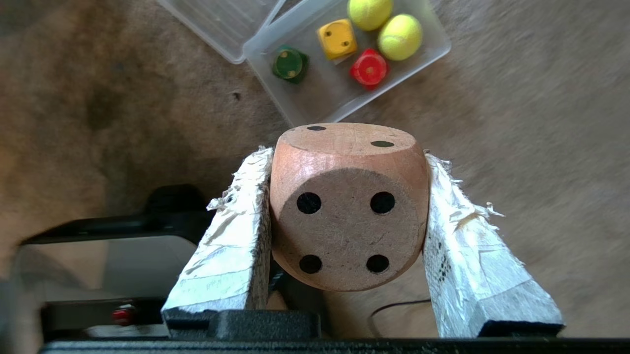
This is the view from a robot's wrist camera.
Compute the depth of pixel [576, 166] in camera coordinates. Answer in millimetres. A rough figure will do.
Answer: 567
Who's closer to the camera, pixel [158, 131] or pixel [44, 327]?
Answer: pixel [44, 327]
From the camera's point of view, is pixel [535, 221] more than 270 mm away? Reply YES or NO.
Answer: YES.
